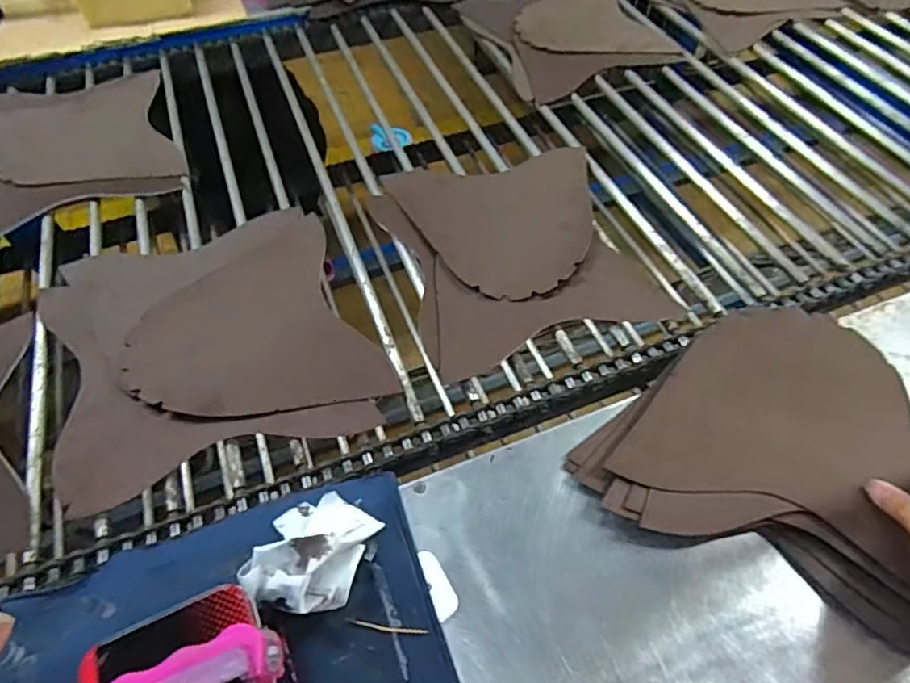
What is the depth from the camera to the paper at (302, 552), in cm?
43.0
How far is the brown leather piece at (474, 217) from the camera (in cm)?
69.4
